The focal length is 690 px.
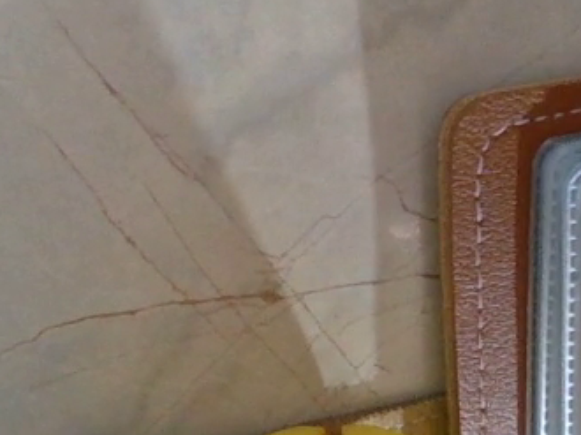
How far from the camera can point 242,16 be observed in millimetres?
70

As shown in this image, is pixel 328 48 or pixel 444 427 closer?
pixel 328 48

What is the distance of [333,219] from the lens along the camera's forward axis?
8.1 cm

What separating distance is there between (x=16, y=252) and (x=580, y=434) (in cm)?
7.5

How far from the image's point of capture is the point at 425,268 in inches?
3.38

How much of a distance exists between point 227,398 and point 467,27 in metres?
0.053

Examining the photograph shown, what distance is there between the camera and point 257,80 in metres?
0.073

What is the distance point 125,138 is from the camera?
0.072m

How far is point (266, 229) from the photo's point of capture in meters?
0.079

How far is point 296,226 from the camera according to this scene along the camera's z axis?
0.263 feet

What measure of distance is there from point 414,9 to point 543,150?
0.073 feet

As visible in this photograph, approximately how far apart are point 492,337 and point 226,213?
0.121 feet

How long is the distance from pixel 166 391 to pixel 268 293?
0.058 ft

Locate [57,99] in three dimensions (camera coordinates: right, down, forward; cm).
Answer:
(-2.3, -1.2, 6.9)

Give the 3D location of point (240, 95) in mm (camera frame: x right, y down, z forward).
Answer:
(-5, -13, 73)

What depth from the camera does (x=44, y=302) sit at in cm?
7.7

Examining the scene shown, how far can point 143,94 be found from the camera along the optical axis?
71 mm

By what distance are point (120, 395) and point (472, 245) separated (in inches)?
1.79

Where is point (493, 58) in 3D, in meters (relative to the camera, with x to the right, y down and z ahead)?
(0.023, -0.018, 0.077)
